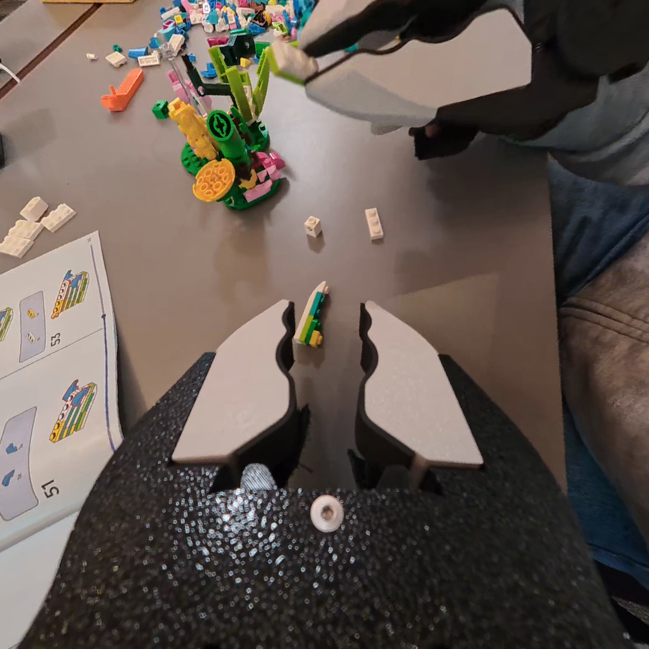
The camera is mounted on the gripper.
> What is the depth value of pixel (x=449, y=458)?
0.062 m
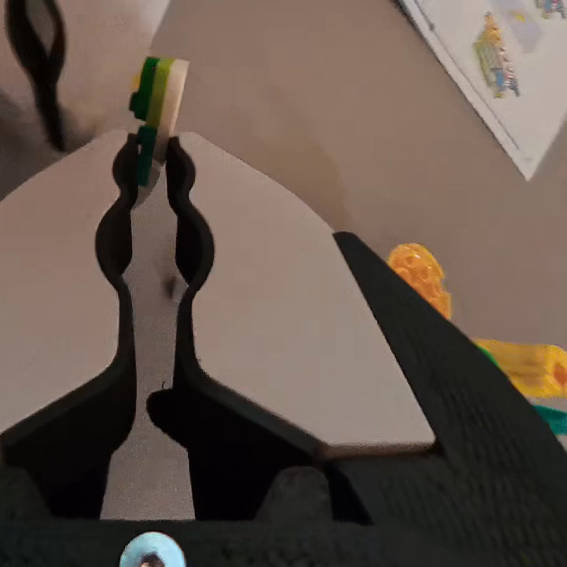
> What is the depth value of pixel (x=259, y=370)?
0.077 m
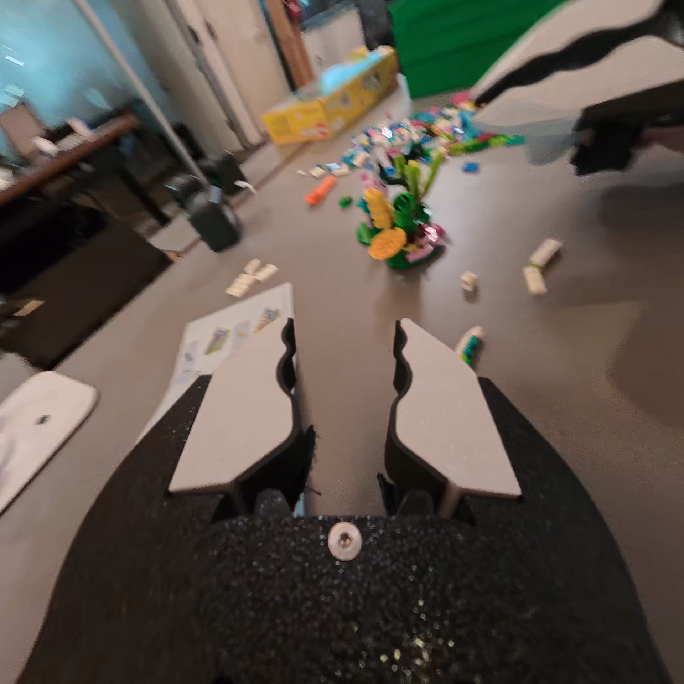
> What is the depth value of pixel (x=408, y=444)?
0.071 m
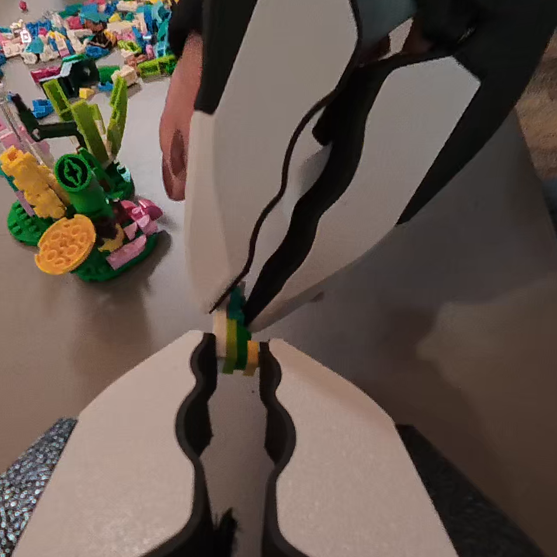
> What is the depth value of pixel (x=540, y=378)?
0.179 m
